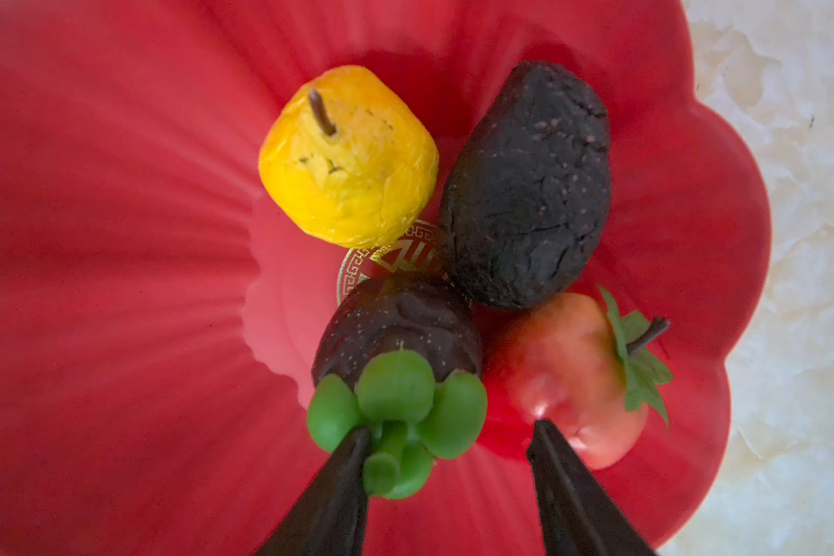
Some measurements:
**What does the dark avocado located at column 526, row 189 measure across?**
0.049 m

